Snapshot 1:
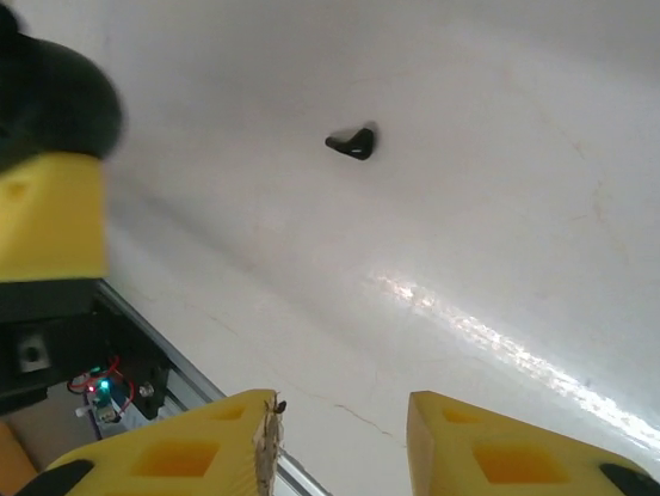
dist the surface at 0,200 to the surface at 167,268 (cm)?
About 27.2 cm.
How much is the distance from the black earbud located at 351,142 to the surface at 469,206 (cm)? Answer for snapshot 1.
About 6.9 cm.
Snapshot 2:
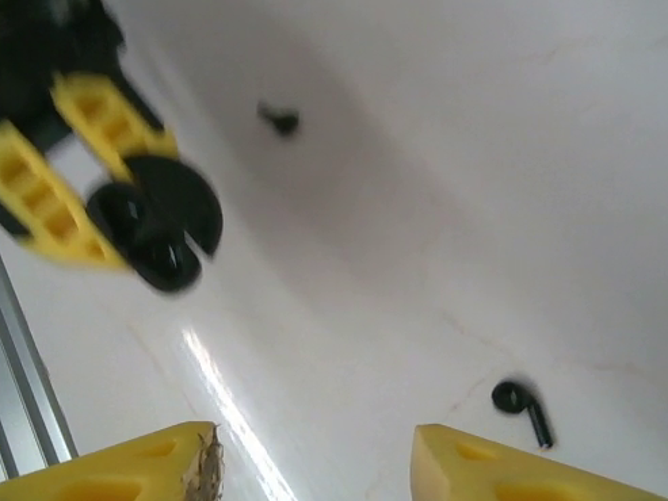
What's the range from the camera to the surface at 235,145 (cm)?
About 33.7 cm.
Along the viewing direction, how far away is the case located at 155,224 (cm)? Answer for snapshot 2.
About 17.9 cm.
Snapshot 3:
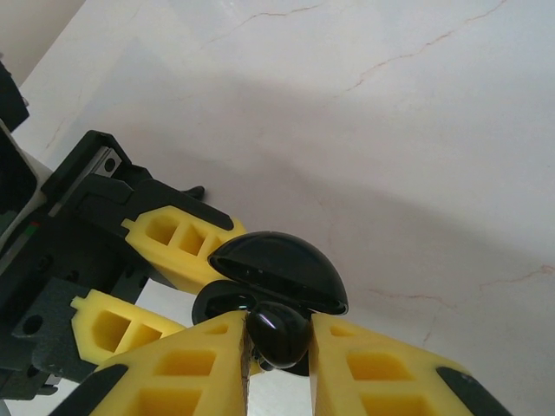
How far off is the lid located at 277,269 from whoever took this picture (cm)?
About 10.2 cm.
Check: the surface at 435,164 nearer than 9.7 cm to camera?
No.
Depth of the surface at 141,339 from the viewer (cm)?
About 10.8 cm.
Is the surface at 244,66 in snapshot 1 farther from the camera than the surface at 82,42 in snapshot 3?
No.
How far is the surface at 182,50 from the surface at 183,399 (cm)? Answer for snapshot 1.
About 28.1 cm.
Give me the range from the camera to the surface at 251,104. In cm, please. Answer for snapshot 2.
About 34.2 cm.
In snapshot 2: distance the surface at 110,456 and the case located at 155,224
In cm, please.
About 11.6 cm.
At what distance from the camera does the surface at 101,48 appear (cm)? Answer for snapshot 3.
About 46.7 cm.
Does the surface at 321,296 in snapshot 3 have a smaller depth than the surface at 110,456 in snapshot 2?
No.
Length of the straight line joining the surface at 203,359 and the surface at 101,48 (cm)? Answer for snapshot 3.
About 52.2 cm.
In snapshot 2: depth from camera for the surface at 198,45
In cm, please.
About 37.4 cm.
